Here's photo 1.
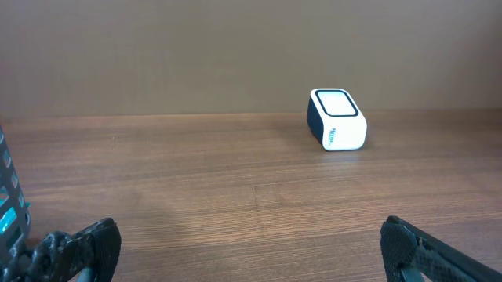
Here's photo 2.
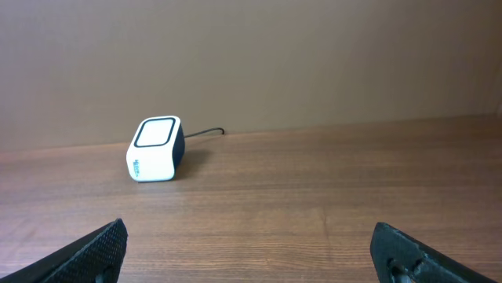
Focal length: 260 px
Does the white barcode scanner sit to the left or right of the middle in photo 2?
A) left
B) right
A
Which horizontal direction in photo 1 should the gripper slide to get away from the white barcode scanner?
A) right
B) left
B
